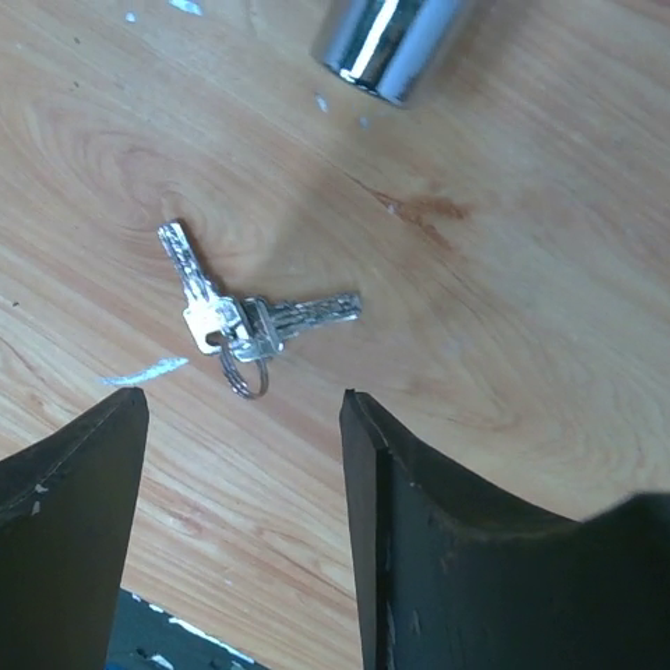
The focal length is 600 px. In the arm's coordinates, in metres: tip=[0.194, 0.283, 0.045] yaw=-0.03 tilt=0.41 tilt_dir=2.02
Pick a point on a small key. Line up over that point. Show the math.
Small key: at (279, 321)
Going straight down, the gripper lands at: (256, 350)
Offset right in the image ≈ 0.007 m
Offset up in the image ≈ 0.009 m
Image right, in the arm's axes = (cos(yaw), sin(yaw)) = (cos(-0.03), sin(-0.03)) = (1.000, -0.030)
Image up, in the arm's axes = (-sin(yaw), cos(yaw)) = (0.030, 1.000)
Move = offset right · image right + offset up · image up = 0.007 · (1.000, -0.030) + 0.009 · (0.030, 1.000) = (0.007, 0.009) m
Goal = tip + move = (0.194, 0.283) + (0.007, 0.009) = (0.201, 0.292) m
Distance to move = √(0.007² + 0.009²) = 0.011 m
Lined up to begin with (within 0.02 m)? 0.011 < 0.02, so yes
